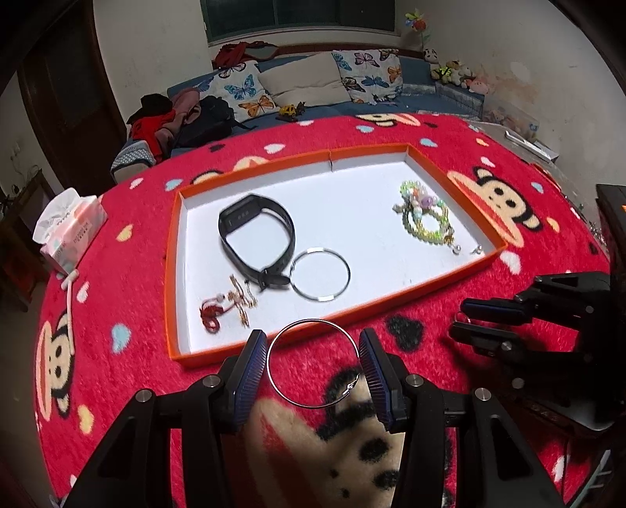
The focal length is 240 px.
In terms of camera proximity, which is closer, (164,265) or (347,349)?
(347,349)

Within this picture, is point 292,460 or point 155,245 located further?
point 155,245

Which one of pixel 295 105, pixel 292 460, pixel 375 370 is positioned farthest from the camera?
pixel 295 105

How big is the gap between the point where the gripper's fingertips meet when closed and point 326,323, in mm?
20

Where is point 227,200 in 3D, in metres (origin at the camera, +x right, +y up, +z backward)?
(-0.098, 0.081, -0.254)

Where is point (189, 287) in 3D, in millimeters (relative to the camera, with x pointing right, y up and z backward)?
(-110, -14, -193)

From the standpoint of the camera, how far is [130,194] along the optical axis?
307 millimetres

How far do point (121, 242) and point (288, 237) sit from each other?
0.232 m

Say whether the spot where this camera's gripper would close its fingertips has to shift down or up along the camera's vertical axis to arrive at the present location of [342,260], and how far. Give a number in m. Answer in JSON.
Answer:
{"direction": "up", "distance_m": 0.044}

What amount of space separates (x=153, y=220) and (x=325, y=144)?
0.266 meters

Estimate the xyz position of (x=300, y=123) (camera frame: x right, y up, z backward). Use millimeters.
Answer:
(-24, 274, -383)

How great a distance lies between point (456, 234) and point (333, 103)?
62.61 inches

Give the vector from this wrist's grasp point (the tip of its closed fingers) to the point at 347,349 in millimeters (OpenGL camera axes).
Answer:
(24, -21, -32)

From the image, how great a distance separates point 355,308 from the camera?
0.147 metres

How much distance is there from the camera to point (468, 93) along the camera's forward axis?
1250 millimetres

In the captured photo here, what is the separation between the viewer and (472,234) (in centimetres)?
21.8

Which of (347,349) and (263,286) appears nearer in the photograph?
(347,349)

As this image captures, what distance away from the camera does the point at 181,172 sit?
0.319 metres

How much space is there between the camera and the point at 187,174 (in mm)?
311

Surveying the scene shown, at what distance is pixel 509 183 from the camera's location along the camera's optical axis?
273 mm

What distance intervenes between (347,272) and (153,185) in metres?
0.339

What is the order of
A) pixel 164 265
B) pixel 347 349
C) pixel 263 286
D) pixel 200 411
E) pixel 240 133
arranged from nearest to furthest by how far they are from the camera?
pixel 200 411, pixel 347 349, pixel 263 286, pixel 164 265, pixel 240 133

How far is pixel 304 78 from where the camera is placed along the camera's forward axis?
1268 millimetres

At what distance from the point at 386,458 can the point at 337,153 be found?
0.987 ft

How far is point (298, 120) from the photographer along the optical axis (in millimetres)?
1179

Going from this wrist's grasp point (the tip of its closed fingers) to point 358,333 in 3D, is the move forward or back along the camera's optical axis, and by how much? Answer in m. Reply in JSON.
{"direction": "forward", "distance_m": 0.039}

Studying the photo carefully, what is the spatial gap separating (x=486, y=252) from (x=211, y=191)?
307 millimetres
